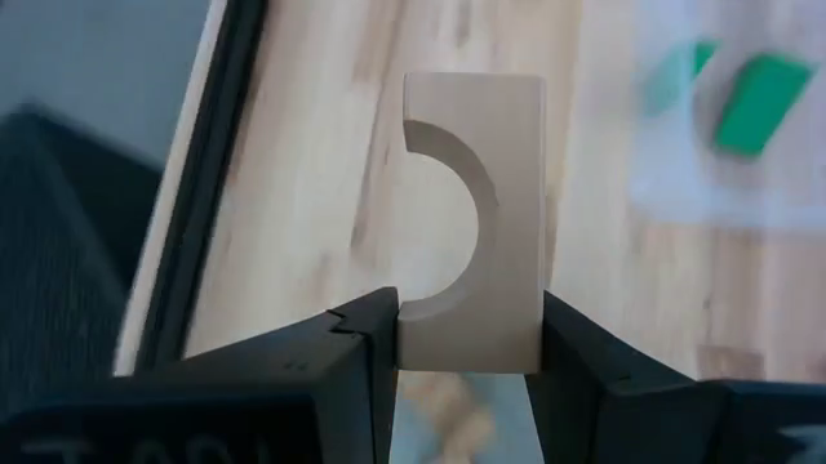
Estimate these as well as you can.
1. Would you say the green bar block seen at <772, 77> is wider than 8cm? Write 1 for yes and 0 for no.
0
